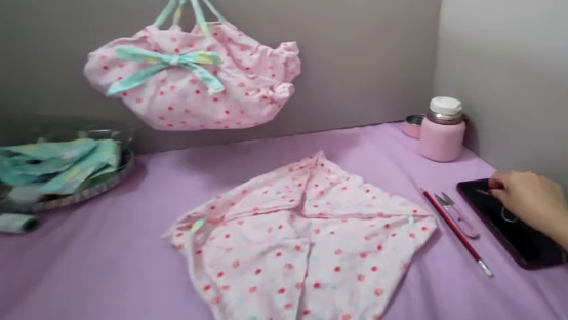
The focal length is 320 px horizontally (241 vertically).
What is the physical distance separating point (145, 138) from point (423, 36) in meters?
0.61

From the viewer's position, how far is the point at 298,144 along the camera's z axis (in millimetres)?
698

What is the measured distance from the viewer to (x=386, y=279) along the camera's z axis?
410mm

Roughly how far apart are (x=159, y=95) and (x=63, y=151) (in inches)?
8.70

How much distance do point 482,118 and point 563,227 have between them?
298 millimetres

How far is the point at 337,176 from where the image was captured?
1.859ft

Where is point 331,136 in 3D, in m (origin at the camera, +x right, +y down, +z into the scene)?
(0.101, -0.066, 0.708)

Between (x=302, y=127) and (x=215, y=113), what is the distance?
0.25 meters

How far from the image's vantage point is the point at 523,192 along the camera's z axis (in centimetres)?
37.1

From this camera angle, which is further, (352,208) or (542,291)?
(352,208)

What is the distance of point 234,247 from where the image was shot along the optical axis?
47.6 centimetres

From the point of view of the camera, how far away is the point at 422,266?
41.8cm

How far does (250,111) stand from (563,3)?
53.3 cm

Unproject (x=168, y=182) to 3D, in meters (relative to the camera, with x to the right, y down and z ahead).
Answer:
(-0.189, 0.040, 0.649)

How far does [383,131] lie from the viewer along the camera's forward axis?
2.262 ft

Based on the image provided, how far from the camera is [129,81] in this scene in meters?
0.47

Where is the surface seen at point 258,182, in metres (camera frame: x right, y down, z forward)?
(-0.037, 0.044, 0.589)

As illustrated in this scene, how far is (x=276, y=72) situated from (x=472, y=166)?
41.7cm

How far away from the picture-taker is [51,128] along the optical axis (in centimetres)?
68.0
